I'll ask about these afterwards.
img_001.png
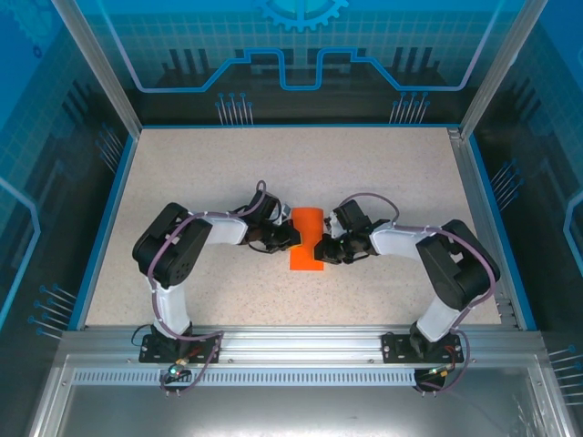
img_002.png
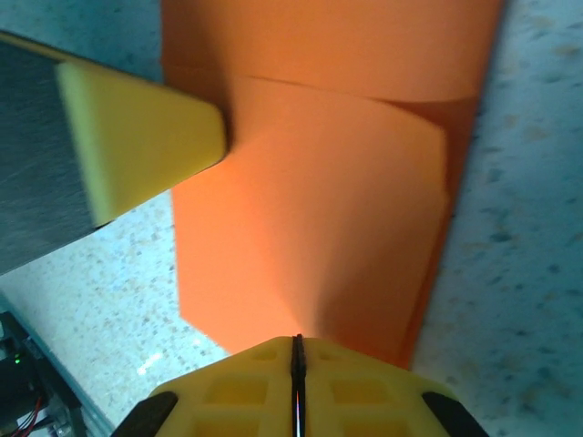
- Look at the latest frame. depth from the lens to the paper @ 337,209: 8.6cm
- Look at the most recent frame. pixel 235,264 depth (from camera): 11.8cm
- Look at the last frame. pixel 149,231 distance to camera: 15.1cm
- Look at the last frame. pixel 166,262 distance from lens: 14.9cm
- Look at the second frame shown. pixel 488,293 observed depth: 7.0cm
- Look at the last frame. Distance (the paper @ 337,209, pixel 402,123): 2.5cm
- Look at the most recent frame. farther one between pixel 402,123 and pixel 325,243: pixel 325,243
